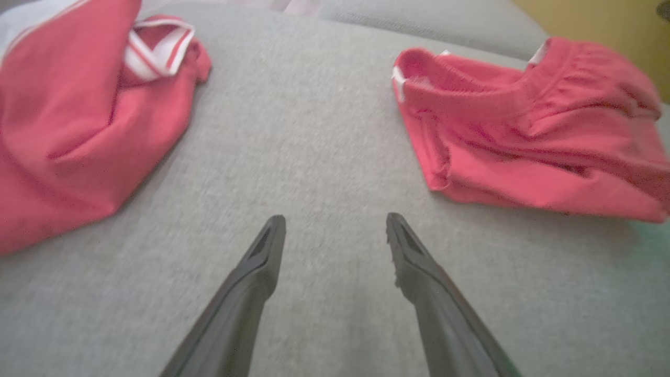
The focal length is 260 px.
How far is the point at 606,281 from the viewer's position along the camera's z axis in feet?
0.468

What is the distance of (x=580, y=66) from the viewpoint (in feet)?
0.524

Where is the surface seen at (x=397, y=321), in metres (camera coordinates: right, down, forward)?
(0.029, 0.058, 0.120)

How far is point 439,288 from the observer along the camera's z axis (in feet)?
0.229

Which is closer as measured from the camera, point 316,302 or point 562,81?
point 316,302

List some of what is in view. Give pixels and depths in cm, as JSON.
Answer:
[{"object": "folded red garment", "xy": [523, 131], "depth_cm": 15.0}]

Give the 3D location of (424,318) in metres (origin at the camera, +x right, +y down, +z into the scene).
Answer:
(0.026, 0.034, 0.073)

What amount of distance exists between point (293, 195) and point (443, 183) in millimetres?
92

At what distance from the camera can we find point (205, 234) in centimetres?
13.0

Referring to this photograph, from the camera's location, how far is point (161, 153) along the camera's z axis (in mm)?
144

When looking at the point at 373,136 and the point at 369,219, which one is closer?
the point at 369,219

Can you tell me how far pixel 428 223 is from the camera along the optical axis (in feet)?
0.487

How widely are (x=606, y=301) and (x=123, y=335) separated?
0.810 ft

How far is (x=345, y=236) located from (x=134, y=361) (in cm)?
10.8

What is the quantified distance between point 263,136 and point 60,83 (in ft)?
0.356

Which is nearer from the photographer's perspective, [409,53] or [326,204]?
[326,204]

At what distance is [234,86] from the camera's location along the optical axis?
0.652 ft

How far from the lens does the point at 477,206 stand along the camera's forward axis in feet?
0.520
